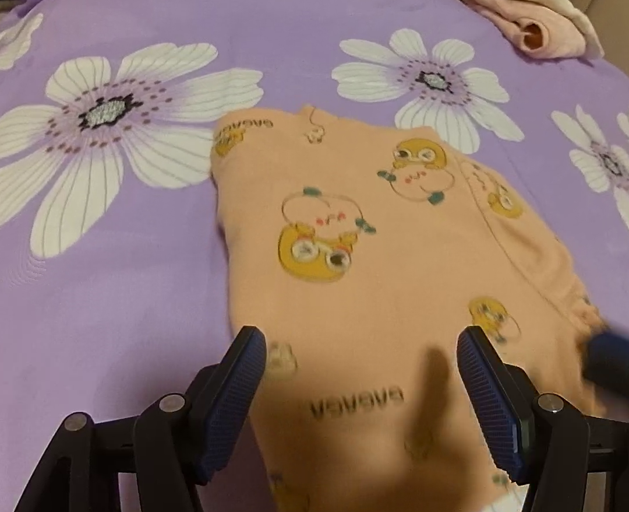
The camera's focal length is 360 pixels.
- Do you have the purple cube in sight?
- no
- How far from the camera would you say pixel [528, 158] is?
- Close to 30.7 centimeters.
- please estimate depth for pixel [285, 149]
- I'd say 18.6 centimeters.
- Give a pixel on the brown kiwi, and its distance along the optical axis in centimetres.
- I can't find the brown kiwi in this picture.
